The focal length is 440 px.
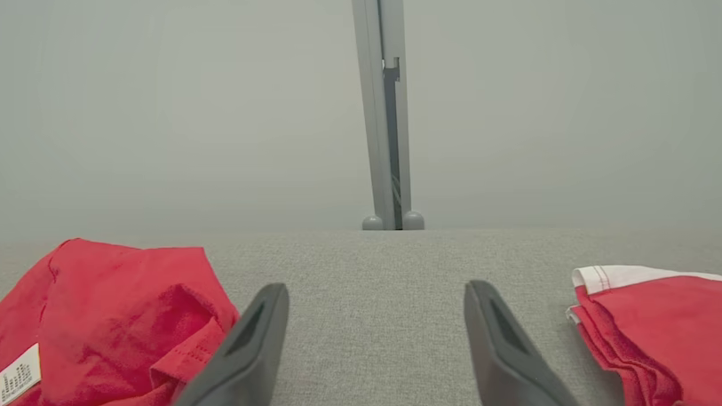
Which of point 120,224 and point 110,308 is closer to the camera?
point 110,308

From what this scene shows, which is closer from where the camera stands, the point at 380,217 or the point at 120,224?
the point at 380,217

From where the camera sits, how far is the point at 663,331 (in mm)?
245

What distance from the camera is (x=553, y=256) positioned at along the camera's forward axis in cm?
41.0

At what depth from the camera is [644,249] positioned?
41.5cm

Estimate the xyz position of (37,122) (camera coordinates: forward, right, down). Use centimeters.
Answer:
(81.8, -58.6, -14.5)

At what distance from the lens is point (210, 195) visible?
2.737 feet

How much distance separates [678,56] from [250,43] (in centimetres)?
62.3

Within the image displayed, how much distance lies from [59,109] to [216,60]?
316 millimetres

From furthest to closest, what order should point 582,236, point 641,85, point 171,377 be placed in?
1. point 641,85
2. point 582,236
3. point 171,377

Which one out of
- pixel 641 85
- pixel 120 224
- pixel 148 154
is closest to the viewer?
pixel 641 85

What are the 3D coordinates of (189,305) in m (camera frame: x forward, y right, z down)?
(0.235, -0.093, 0.055)

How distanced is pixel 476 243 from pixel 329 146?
1.255ft

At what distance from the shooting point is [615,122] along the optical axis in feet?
2.233

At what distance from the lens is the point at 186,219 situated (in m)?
0.865

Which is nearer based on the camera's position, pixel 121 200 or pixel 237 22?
pixel 237 22

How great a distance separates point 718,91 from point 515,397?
77.6cm

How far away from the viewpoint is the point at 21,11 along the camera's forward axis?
734mm

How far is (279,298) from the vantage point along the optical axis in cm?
9.7

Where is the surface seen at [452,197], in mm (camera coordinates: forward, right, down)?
(780, 159, -9)

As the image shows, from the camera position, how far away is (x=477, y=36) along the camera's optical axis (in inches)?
26.17

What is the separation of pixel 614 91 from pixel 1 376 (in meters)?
0.766

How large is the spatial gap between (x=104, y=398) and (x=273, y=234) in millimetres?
298
